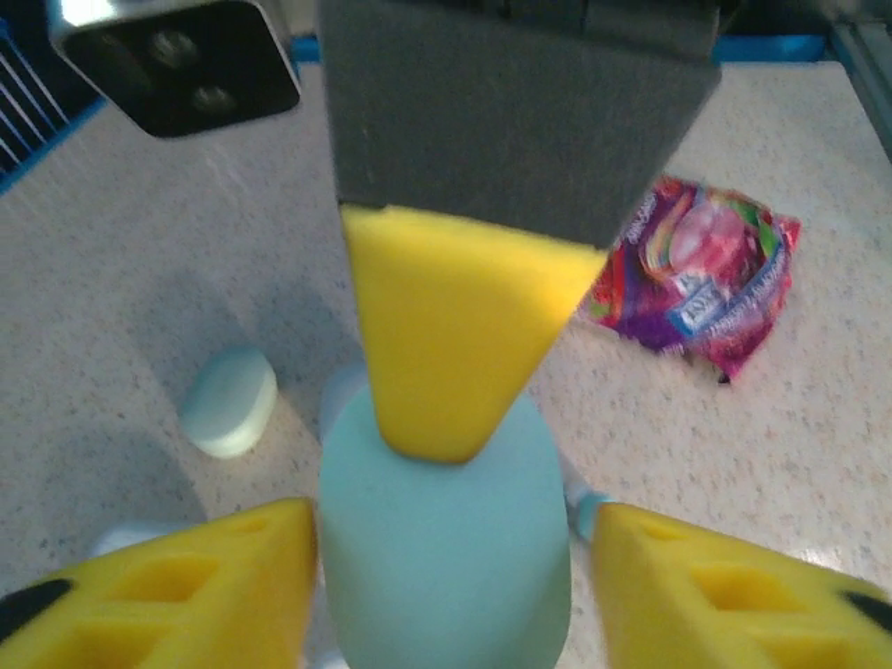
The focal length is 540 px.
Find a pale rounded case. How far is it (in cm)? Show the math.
Position in the image: (230, 402)
Endpoints: (205, 453), (257, 350)
Size in pixels = √((257 - 205)² + (453 - 350)²) = 115 px
Real size ≈ 5.9 cm
Depth = focal length · real size / size in pixels = 540 · 5.9 / 115 = 27.7 cm
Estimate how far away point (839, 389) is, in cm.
27.0
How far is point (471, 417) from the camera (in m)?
0.077
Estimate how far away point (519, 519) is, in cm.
8.3
